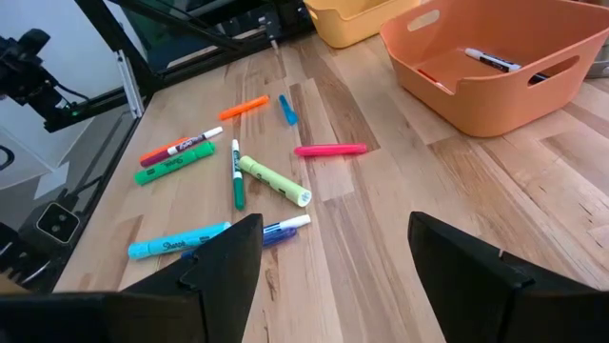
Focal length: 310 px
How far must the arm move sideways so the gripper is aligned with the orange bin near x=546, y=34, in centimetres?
From here, 24.2cm to the right.
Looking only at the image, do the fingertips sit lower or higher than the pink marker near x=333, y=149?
In the image, the fingertips appear lower than the pink marker near x=333, y=149.
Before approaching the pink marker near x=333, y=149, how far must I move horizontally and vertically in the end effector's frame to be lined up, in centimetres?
It's 1.6cm to the right and 4.7cm down.
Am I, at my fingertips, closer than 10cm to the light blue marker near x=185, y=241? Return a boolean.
false
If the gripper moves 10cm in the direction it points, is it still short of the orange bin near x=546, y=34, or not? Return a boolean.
true
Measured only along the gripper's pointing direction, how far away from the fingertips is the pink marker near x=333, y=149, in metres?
Roughly 0.252m ahead of the tips.
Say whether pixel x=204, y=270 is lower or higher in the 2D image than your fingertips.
In the 2D image, pixel x=204, y=270 appears lower than the fingertips.
